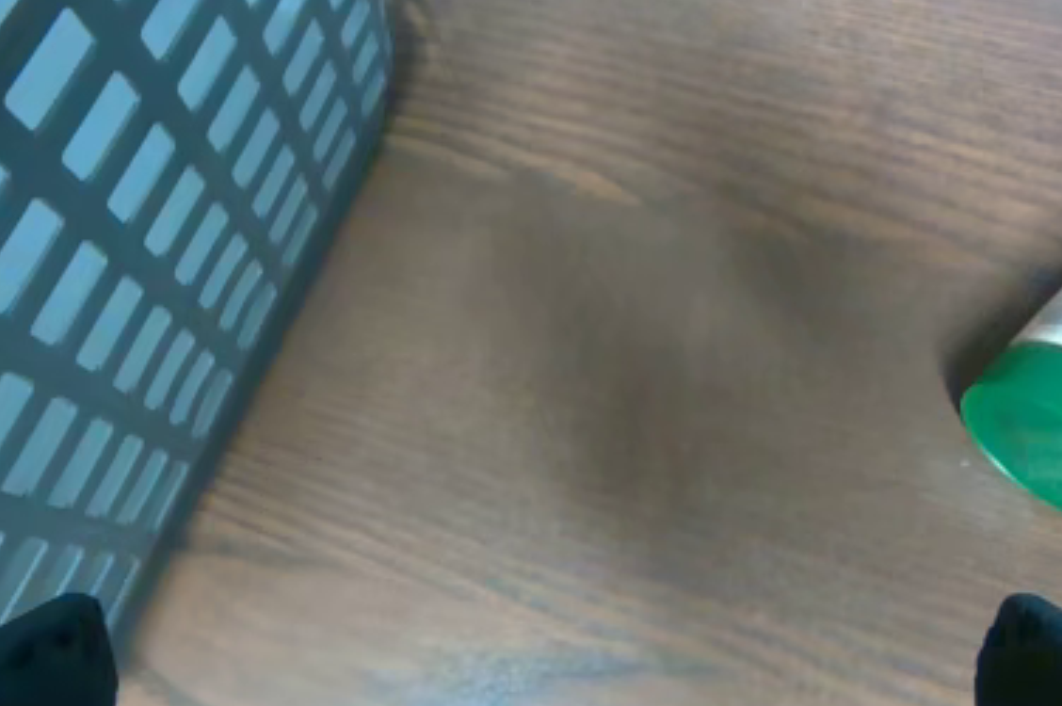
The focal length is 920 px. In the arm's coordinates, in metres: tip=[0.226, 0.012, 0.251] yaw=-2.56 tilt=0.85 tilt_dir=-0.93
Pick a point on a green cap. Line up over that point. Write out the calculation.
Green cap: at (1060, 419)
Where the gripper would land: (574, 682)
Error right in the picture ≈ 0.161 m
Error up in the picture ≈ 0.082 m
Picture right, in the arm's axes = (cos(yaw), sin(yaw)) = (cos(-2.56), sin(-2.56)) = (-0.836, -0.549)
Picture up, in the arm's axes = (-sin(yaw), cos(yaw)) = (0.549, -0.836)
Move = error right × picture right + error up × picture up = 0.161 × (-0.836, -0.549) + 0.082 × (0.549, -0.836) = (-0.090, -0.157) m
Goal = tip + move = (0.226, 0.012) + (-0.090, -0.157) = (0.136, -0.145) m
Distance to move = √((-0.090)² + (-0.157)²) = 0.181 m
Lined up before moving (within 0.02 m)? 0.181 ≥ 0.02, so no
